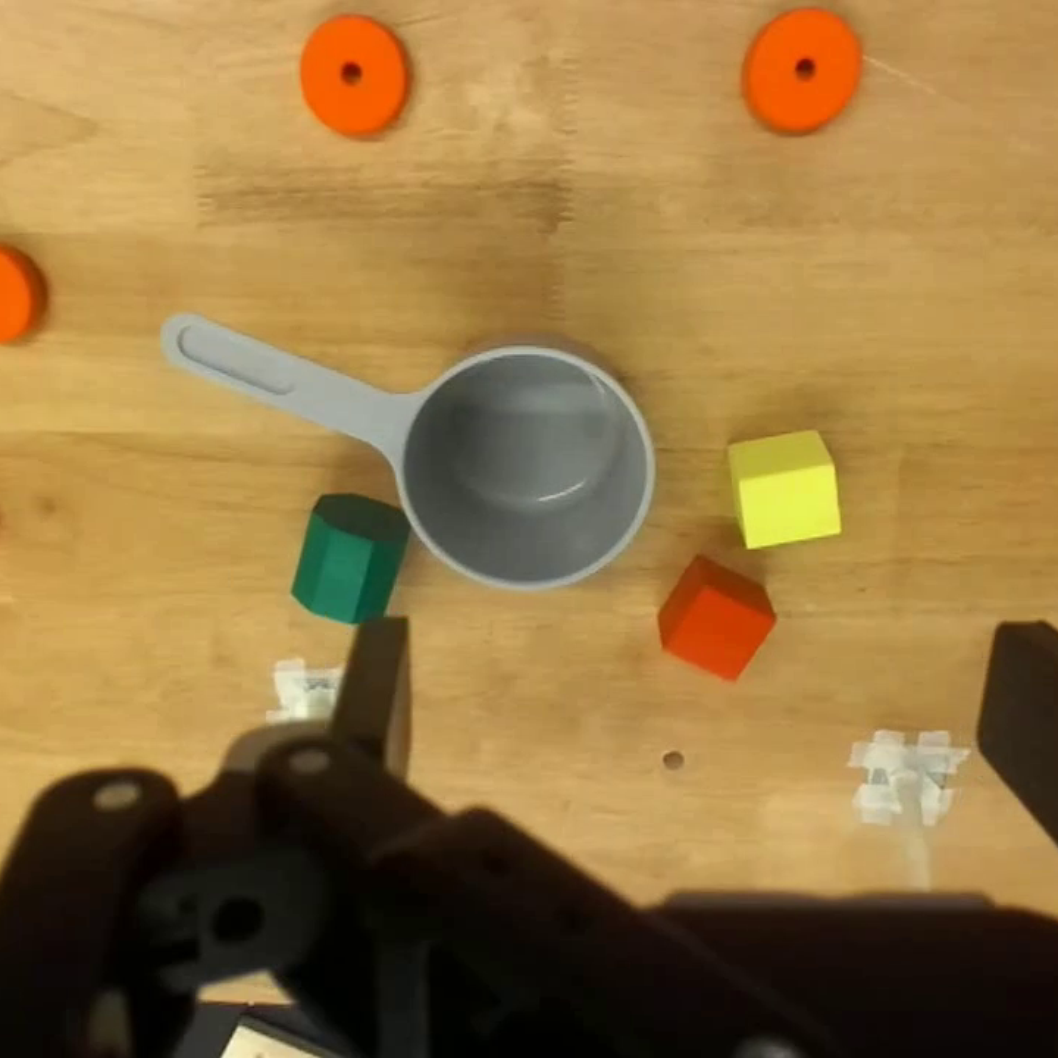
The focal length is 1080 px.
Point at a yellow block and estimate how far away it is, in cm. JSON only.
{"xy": [786, 492], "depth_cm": 38.6}
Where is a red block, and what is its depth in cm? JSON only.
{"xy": [719, 626], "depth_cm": 40.6}
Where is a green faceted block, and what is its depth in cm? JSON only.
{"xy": [350, 562], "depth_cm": 39.8}
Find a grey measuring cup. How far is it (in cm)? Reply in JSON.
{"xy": [528, 441], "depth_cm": 41.3}
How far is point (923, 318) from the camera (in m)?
0.39
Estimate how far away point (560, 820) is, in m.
0.48
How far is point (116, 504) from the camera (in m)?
0.43
